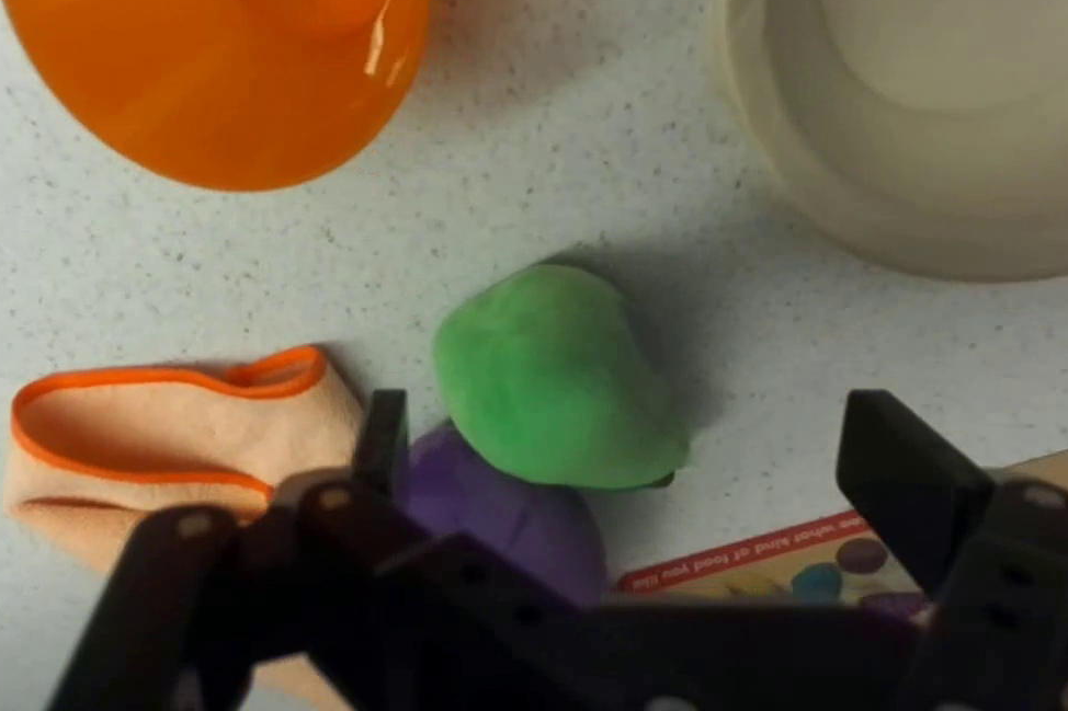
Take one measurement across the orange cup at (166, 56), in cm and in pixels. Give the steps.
Actual size ≈ 7.5 cm
Edges: (27, 56), (421, 56)
Size in the image = 421 - 27 = 394 px
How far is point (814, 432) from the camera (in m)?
0.277
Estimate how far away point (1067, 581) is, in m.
0.090
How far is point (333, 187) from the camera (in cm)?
24.4
